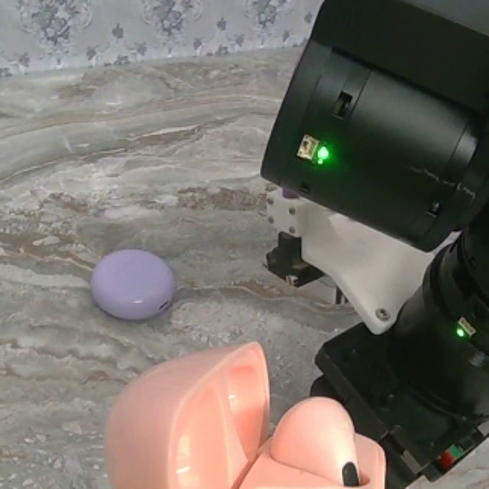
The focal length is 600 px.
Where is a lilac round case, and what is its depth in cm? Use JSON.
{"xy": [133, 283], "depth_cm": 35.2}
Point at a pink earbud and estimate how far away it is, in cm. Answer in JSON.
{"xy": [311, 442], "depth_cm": 8.7}
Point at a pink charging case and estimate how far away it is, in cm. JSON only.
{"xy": [197, 474], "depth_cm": 7.6}
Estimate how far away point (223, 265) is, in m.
0.404
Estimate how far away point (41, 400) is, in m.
0.310
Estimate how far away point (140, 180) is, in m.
0.448
